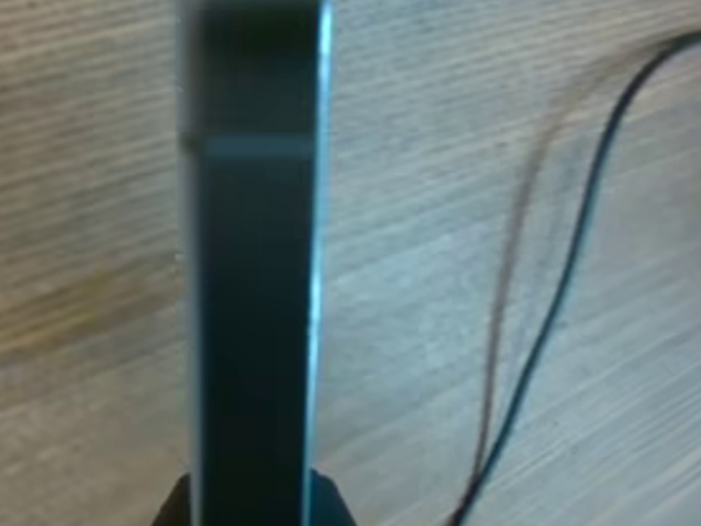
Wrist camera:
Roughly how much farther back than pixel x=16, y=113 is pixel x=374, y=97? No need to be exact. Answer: 6 cm
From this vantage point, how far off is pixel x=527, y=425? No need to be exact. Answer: 34 cm
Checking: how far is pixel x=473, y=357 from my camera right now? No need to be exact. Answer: 29 cm
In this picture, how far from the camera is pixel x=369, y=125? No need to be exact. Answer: 21 cm
